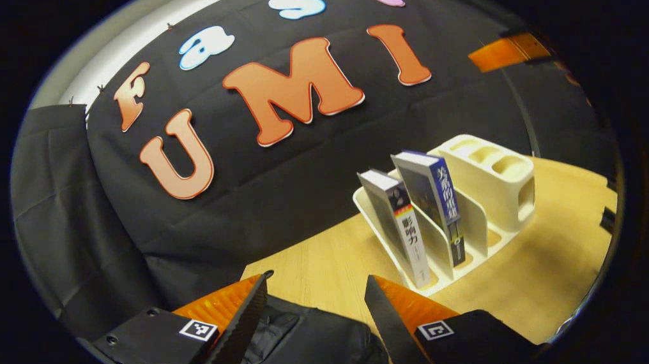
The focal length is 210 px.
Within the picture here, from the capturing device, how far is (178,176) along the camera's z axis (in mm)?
638

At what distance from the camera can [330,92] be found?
593 mm

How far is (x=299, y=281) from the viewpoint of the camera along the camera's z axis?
1.725ft

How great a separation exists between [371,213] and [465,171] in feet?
0.853

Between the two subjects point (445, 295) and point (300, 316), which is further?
point (300, 316)

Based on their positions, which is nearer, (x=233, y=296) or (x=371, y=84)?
(x=233, y=296)

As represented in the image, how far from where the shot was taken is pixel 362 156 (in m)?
0.689

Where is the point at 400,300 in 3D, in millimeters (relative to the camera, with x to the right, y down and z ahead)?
(48, 80, 98)

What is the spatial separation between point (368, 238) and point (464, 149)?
40.9 centimetres

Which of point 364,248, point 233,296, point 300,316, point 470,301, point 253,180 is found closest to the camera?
point 233,296

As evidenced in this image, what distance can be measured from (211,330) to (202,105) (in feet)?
2.421

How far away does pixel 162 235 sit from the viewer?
693 mm

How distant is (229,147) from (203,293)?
0.817 m

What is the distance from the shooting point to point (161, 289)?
618 millimetres

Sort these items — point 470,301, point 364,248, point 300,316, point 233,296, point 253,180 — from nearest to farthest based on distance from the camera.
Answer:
point 233,296, point 470,301, point 300,316, point 364,248, point 253,180

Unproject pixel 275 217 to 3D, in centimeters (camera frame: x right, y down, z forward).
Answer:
(-18.4, 15.0, 73.2)

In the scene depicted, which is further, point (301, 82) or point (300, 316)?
point (301, 82)

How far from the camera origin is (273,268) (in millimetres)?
674

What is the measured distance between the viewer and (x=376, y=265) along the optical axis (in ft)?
1.497

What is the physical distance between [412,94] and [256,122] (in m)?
0.543

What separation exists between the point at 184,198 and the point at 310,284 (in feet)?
1.953

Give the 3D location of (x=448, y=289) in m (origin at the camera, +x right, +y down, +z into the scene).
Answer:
(0.239, 0.220, 0.280)

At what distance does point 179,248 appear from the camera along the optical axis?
0.726 metres
